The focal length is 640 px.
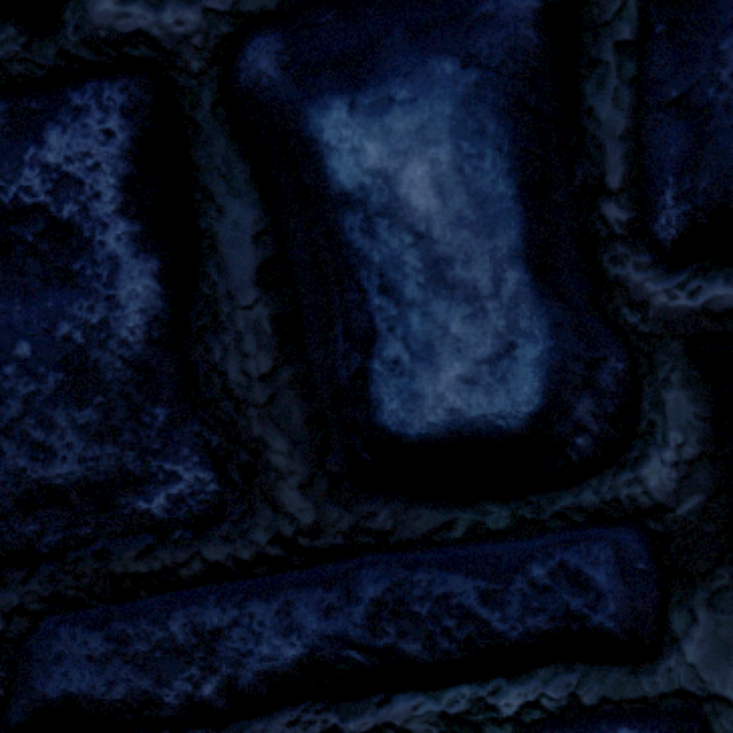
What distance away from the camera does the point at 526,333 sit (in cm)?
75

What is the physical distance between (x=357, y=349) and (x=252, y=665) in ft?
1.29

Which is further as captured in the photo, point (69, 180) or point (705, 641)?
point (705, 641)

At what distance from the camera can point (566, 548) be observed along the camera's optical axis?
756mm

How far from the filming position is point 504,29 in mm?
745

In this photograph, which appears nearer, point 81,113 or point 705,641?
point 81,113

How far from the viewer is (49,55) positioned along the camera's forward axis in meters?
0.71

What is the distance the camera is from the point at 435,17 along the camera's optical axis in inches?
29.1

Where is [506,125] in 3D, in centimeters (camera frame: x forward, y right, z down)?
(75, 15, -26)

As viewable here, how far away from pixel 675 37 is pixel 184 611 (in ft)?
2.76

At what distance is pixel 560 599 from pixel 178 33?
77 cm

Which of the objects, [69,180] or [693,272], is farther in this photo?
[693,272]

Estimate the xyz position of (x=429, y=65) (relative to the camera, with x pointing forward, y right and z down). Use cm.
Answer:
(74, 6, -33)

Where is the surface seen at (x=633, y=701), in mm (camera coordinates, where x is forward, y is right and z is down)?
(764, 306, 392)

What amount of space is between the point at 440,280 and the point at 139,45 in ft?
1.39

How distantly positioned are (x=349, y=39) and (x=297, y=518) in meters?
0.54

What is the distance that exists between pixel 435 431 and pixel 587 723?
0.39 metres

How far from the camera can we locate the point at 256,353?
730 mm

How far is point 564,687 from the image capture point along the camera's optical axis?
758 millimetres

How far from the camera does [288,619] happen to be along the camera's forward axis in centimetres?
74

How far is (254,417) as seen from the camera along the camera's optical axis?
0.73 metres
